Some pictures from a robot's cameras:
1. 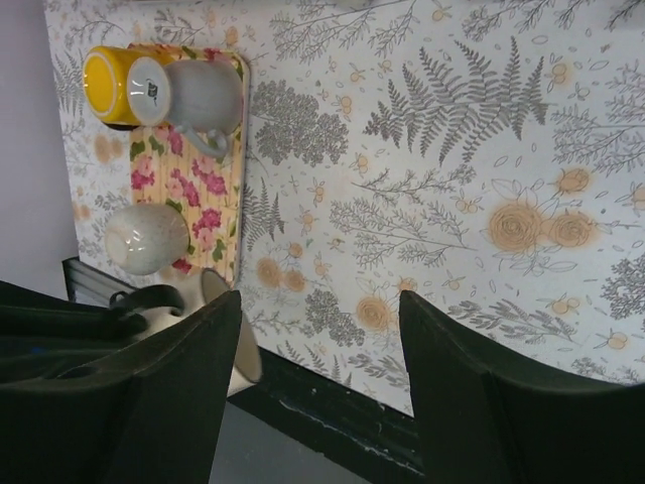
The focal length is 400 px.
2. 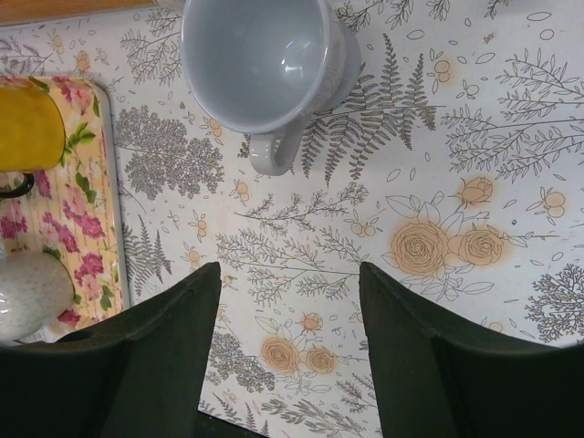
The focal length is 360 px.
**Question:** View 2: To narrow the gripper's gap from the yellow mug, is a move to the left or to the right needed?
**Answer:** Left.

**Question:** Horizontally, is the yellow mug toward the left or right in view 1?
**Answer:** Left.

